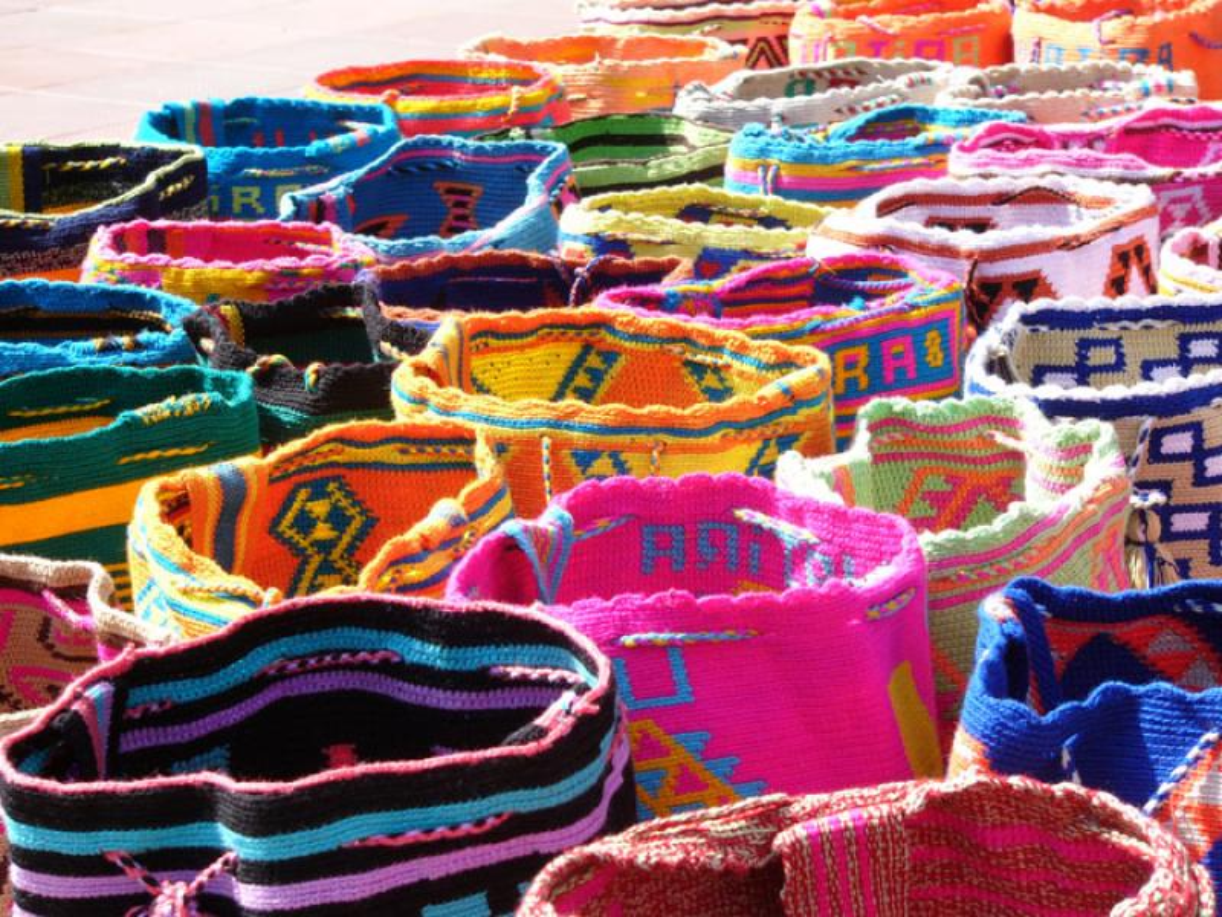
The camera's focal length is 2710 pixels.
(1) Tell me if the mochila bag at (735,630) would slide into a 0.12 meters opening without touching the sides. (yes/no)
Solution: No.
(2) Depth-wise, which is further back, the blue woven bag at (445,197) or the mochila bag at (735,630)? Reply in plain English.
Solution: Depth comparison of the blue woven bag at (445,197) and the mochila bag at (735,630): the farther is the blue woven bag.
